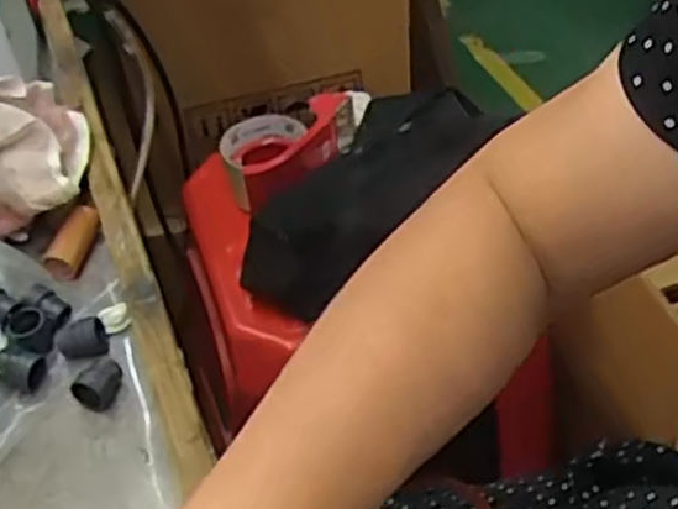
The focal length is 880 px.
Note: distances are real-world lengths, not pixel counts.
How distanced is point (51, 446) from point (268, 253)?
288 millimetres

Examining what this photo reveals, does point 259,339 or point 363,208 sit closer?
point 363,208

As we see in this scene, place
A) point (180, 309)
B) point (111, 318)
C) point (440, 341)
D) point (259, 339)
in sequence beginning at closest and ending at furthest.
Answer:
point (440, 341) → point (111, 318) → point (259, 339) → point (180, 309)

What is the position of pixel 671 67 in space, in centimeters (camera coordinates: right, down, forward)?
(11.2, -6.3, 29.5)

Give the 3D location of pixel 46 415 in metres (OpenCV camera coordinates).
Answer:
(-0.159, 0.087, 0.479)

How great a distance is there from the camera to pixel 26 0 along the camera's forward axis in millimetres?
735

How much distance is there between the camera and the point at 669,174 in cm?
33.5

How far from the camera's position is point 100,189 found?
568mm

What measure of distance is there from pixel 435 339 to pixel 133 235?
0.267m

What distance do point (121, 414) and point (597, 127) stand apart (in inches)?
11.55

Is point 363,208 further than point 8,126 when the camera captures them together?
Yes

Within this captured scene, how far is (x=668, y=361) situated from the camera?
2.400 feet

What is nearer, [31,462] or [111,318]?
[31,462]

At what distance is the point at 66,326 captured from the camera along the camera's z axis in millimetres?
506

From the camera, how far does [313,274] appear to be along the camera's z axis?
2.296 ft

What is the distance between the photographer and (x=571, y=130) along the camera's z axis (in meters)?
0.339

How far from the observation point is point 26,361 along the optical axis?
0.483 meters

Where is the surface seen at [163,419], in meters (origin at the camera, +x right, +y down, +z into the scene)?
(-0.086, 0.081, 0.433)

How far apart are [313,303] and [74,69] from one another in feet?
0.850

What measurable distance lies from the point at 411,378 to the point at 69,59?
1.553 feet

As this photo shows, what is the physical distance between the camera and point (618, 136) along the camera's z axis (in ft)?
1.090

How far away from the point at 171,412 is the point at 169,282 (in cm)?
64.8

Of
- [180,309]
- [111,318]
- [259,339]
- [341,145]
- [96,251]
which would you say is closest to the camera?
[111,318]
